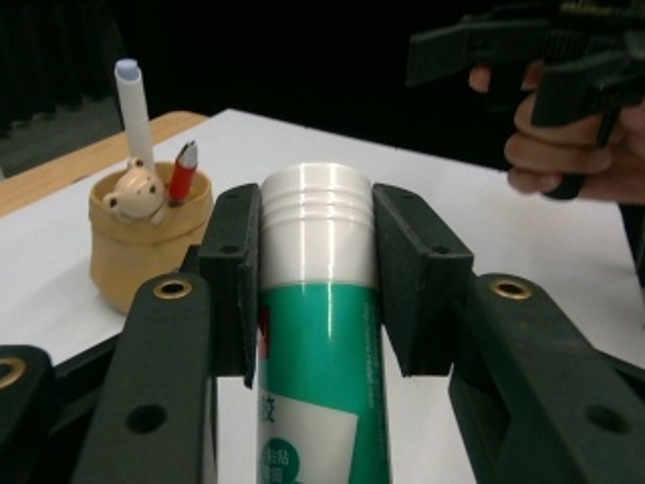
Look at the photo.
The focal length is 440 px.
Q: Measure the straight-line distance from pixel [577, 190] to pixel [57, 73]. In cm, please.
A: I get 260.0 centimetres.
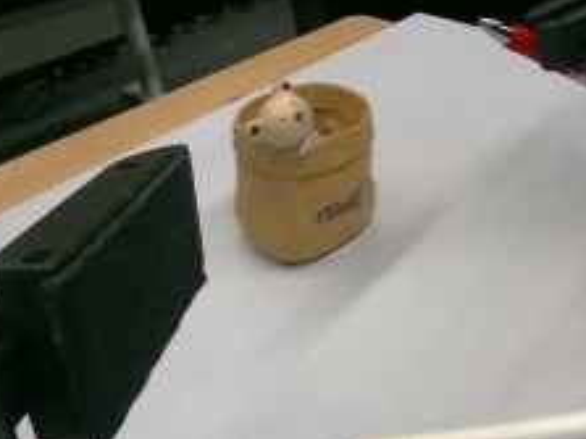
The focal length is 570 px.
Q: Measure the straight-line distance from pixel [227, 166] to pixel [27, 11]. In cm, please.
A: I get 154.8 centimetres.
